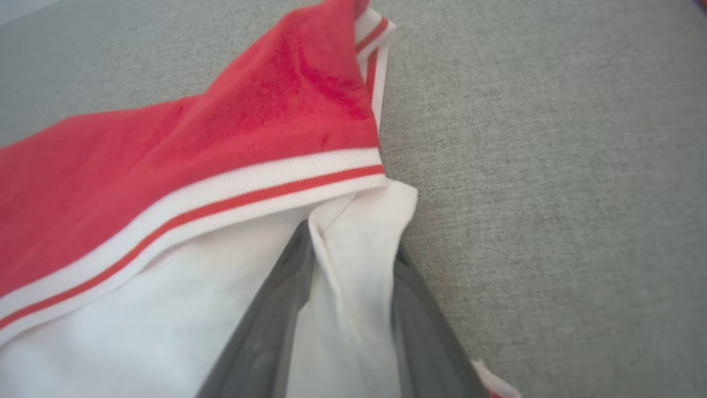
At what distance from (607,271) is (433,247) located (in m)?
0.05

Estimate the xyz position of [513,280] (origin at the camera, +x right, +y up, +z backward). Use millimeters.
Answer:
(51, -19, -85)

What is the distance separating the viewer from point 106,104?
0.465 feet

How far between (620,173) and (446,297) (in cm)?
7.5

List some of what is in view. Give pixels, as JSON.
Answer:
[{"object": "red jersey", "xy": [165, 160]}]

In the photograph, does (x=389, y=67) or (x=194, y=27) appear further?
(x=194, y=27)

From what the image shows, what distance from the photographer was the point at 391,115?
0.11 m

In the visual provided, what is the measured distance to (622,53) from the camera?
0.10 meters

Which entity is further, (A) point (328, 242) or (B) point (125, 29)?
(B) point (125, 29)

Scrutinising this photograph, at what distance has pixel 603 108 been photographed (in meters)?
0.10

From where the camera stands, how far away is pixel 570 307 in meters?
0.08

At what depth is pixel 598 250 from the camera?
8.3cm

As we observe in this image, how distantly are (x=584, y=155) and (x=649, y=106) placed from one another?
0.119 feet

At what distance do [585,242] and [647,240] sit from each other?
2.0 cm

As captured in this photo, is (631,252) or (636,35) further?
(636,35)

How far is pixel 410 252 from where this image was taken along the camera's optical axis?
91 mm

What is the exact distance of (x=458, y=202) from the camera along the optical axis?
0.310 ft

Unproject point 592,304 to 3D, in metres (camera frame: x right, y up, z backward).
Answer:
(0.074, -0.026, -0.080)
